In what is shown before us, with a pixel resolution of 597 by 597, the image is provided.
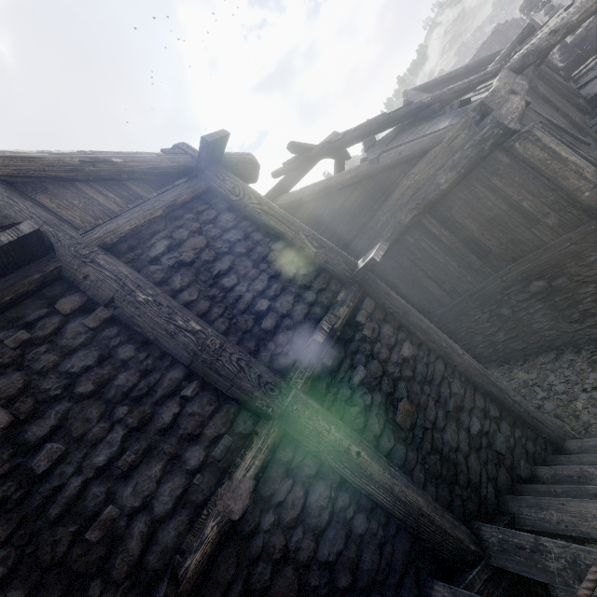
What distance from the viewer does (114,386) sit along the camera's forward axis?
2.85 m

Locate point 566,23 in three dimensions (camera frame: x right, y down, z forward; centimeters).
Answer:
(651, -667, 724)

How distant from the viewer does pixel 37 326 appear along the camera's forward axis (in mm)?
2850

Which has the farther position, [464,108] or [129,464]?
[464,108]

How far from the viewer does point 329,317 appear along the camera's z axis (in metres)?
3.64

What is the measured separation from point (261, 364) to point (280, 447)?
89cm

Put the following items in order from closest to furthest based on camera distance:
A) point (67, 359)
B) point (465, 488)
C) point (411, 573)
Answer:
point (67, 359) < point (411, 573) < point (465, 488)

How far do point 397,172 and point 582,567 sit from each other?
21.4 ft

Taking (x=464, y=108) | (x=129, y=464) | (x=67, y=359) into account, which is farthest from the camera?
(x=464, y=108)

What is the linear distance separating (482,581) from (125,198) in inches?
239

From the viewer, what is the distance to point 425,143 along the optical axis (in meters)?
5.97

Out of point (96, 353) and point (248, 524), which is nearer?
point (248, 524)

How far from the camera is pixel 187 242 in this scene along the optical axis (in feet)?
13.0

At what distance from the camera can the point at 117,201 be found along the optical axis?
3885 millimetres

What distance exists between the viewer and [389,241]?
24.5ft

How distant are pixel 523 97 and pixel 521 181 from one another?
271 cm

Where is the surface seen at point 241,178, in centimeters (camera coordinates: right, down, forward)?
(-100, -209, 520)

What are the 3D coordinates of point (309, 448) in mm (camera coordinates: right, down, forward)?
(114, 1596, 3182)

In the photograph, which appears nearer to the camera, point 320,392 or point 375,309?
point 320,392

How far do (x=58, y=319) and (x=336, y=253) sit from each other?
11.7 feet

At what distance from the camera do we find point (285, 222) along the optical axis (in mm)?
4645

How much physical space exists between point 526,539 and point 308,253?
420cm

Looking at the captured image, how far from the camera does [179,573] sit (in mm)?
2320
